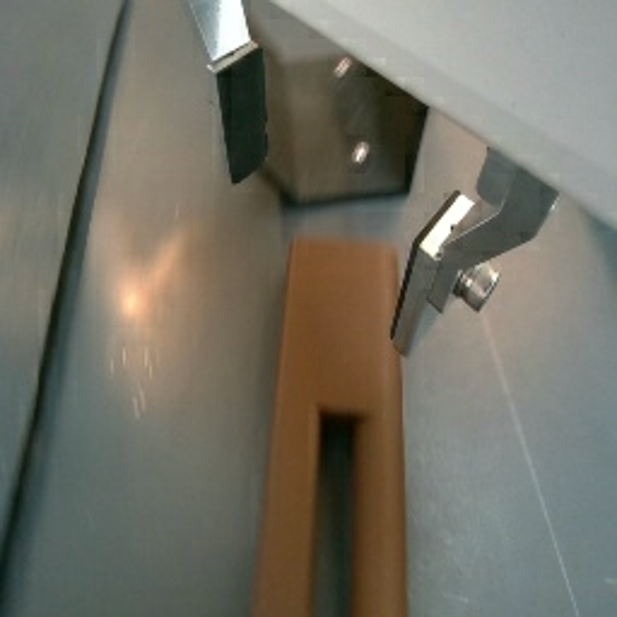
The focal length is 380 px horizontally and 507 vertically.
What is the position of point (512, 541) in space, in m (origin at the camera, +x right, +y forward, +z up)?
(0.097, 0.170, -0.080)

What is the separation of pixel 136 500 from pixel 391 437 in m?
0.124

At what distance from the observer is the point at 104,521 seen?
0.583 feet

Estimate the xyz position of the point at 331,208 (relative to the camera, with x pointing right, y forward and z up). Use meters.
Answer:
(0.020, 0.253, 0.050)

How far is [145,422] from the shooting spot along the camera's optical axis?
0.645 feet

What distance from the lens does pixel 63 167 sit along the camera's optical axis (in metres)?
0.251

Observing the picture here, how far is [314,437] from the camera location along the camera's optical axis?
168 millimetres

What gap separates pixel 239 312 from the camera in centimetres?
22.2

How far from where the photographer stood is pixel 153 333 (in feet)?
0.715

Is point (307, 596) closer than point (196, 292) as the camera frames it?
Yes

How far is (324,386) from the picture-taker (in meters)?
0.177

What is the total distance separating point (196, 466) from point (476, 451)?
0.140 meters

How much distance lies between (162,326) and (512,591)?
20.1 centimetres

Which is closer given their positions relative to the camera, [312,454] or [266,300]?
[312,454]

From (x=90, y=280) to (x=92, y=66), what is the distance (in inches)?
6.08

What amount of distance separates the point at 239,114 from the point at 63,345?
150 mm

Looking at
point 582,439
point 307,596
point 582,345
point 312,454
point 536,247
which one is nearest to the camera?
point 307,596

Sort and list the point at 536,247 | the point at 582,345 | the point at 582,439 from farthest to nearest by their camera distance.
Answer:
the point at 536,247 > the point at 582,345 > the point at 582,439

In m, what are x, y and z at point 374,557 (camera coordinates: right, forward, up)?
(0.029, 0.149, -0.075)

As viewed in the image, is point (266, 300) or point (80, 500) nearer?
point (80, 500)

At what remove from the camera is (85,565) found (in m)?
0.171

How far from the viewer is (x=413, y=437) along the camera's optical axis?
7.50 inches

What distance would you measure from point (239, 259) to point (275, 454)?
10.5 centimetres
